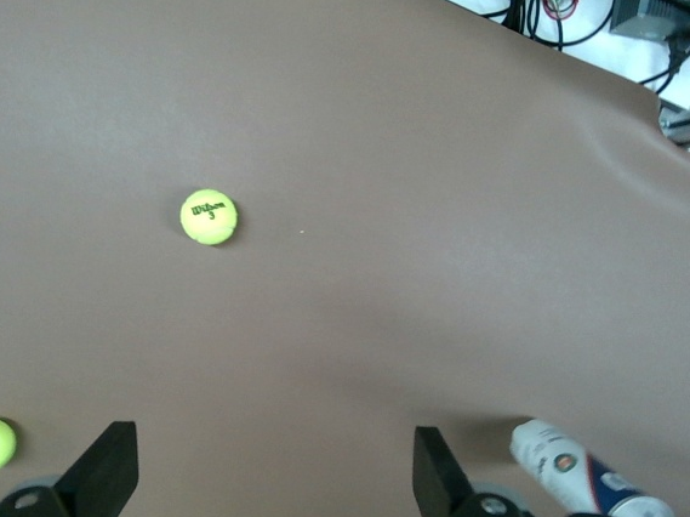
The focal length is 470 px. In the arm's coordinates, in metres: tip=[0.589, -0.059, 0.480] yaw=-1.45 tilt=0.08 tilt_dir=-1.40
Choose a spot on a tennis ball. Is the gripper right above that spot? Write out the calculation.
Tennis ball: at (209, 214)
Where the gripper would land: (269, 290)
Offset right in the picture ~ -0.071 m
Offset up in the picture ~ 0.102 m
Picture right, in the arm's axes = (cos(yaw), sin(yaw)) = (cos(-1.45), sin(-1.45)) = (0.121, -0.993)
Picture up, in the arm's axes = (-sin(yaw), cos(yaw)) = (0.993, 0.121)
Move = offset right * picture right + offset up * picture up = -0.071 * (0.121, -0.993) + 0.102 * (0.993, 0.121) = (0.093, 0.083) m
Goal = tip + move = (0.589, -0.059) + (0.093, 0.083) = (0.682, 0.024) m
Length of the move = sqrt(0.093**2 + 0.083**2) = 0.125 m
Lined up (within 0.02 m)? 0.125 >= 0.02, so no
